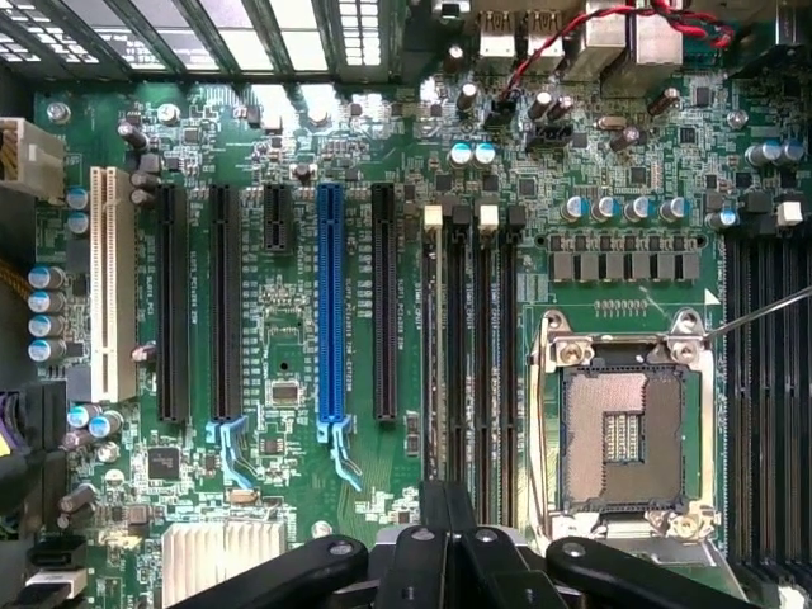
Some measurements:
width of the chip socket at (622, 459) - 1.9 in
